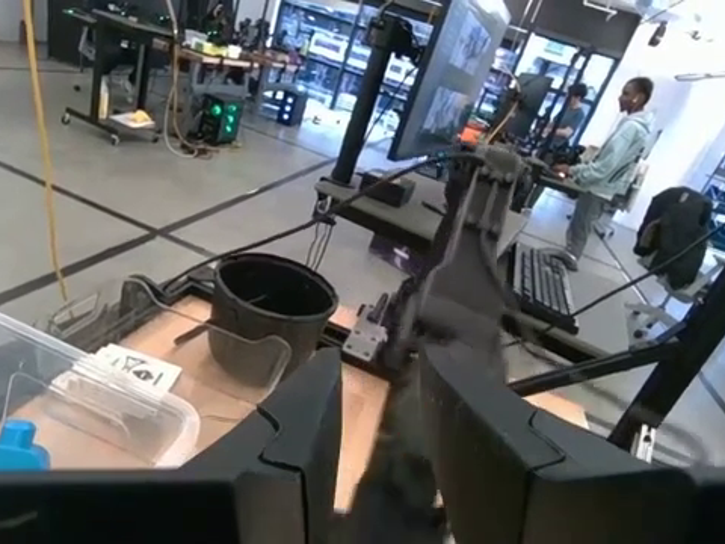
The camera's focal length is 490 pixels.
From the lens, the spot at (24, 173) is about 3.05 meters away.
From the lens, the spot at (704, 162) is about 4.82 meters away.
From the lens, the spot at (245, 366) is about 0.64 meters away.
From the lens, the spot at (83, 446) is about 0.49 meters away.
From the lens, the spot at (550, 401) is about 0.89 meters away.
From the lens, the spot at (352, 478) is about 0.59 meters away.
